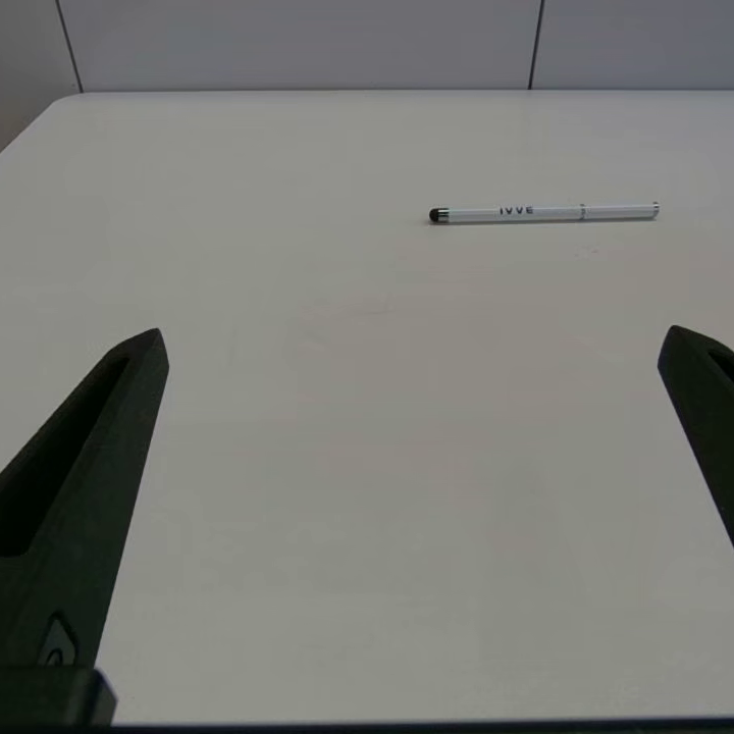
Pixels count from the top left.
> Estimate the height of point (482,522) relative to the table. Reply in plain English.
Its height is 0 inches.
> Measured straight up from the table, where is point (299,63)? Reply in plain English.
It's 1 inch up.
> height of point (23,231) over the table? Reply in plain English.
It's 0 inches up.
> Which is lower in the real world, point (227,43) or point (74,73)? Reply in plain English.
It's point (74,73).
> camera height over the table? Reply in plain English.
It's 8 inches up.
